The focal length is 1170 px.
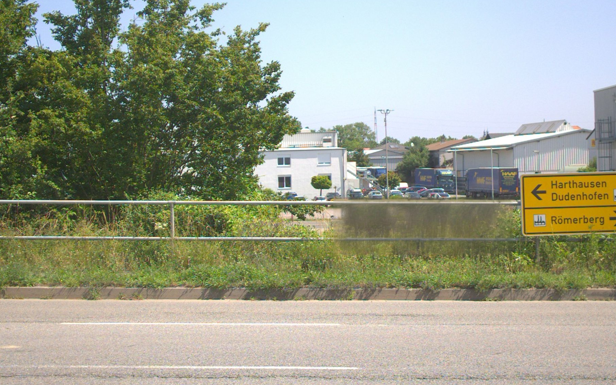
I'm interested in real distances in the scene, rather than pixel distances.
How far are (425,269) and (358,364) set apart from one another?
895 centimetres

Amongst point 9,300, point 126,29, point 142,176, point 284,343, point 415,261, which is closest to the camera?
point 284,343

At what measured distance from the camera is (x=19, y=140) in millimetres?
20475

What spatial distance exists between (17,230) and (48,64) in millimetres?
3738

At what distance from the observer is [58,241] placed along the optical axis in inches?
768

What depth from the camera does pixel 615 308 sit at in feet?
49.2

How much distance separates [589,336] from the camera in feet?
38.8

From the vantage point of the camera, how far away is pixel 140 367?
9.51m

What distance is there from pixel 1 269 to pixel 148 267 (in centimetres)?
327

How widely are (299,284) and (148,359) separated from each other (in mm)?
6185

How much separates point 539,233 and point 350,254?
3.12m

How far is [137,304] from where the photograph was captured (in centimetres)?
1508

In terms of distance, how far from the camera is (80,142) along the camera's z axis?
21181 mm

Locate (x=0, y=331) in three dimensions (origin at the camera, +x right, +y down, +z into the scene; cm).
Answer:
(-312, 140, 1183)

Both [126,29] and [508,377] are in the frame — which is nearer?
[508,377]

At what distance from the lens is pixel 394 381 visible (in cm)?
901

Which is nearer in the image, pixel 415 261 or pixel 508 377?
pixel 508 377

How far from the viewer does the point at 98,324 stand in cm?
1249

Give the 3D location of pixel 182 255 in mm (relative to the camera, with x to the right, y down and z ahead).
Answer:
(-2051, 1020, 19074)

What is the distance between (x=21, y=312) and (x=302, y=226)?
725 centimetres

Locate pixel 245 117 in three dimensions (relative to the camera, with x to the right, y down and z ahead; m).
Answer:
(-1.18, -1.40, 21.92)

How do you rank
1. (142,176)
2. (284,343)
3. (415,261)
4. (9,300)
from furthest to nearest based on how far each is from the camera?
1. (142,176)
2. (415,261)
3. (9,300)
4. (284,343)
